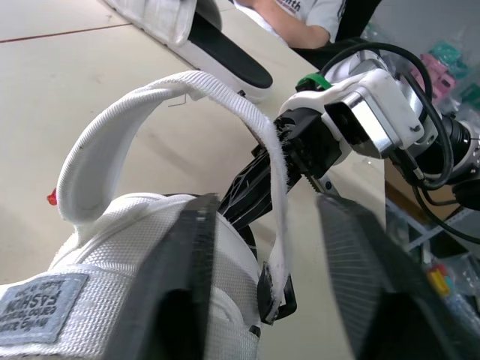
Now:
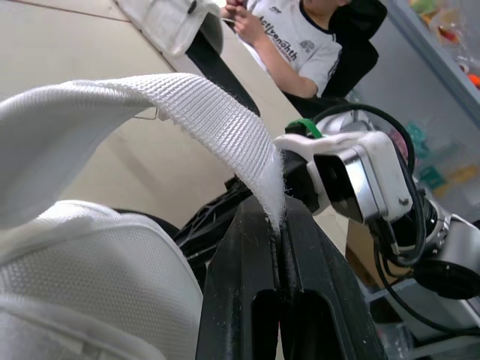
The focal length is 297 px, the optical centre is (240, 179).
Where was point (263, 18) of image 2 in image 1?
out of view
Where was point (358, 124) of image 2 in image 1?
[366, 63]
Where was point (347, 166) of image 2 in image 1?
[353, 109]
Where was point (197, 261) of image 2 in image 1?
[242, 223]
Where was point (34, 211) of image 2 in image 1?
[105, 205]
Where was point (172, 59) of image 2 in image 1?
[177, 48]
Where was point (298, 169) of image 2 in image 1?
[313, 123]
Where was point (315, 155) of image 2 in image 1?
[325, 106]
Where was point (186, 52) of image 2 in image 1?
[188, 38]
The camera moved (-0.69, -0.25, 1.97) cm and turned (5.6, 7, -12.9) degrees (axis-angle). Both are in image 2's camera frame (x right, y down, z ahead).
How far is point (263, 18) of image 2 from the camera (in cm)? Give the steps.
Match in image 1: out of view, so can't triangulate
Depth ~ 104.1 cm
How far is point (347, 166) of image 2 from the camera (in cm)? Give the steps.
Match in image 1: (353, 109)
Lens distortion: small
With the camera's turn undone = (353, 109) rotated by (-5.6, -7, 12.9) degrees = (321, 162)
Shift in x = 321 - 347 = -26 px
Pixels from centre = 321 - 240 = 81 px
Depth = (focal length * move right - pixels from centre * move ahead) / shift = (297 * (-0.69) - 81 * 1.97) / (-26) = (-204.93 - 159.57) / (-26) = -364.5 / (-26) = 14.0 cm
